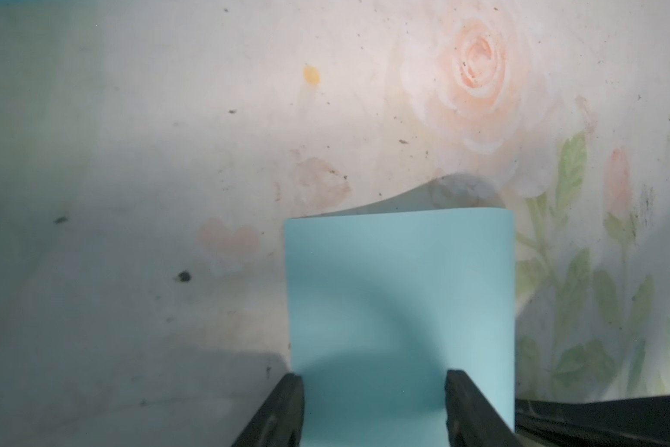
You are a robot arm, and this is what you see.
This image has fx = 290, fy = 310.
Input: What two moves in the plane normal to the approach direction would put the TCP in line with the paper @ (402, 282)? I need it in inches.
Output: right 0.4, up 0.8
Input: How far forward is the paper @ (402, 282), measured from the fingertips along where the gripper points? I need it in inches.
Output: 0.8
